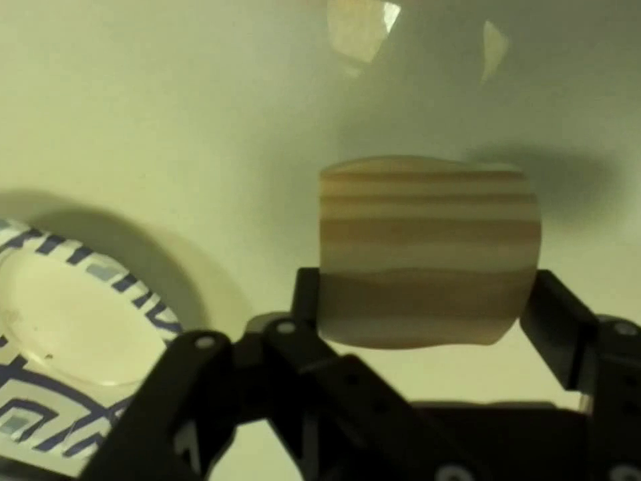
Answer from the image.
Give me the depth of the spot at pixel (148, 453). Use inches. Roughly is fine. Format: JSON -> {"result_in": 3}
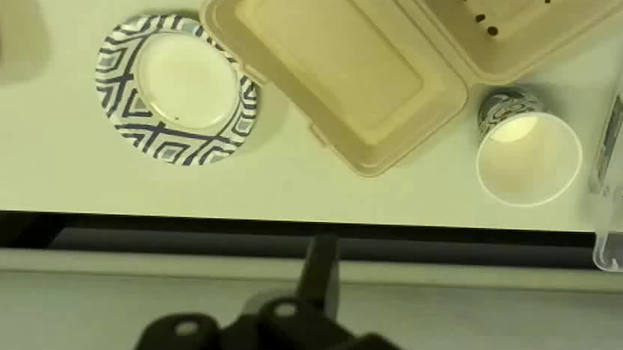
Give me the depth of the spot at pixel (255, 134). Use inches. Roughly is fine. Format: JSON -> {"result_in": 23}
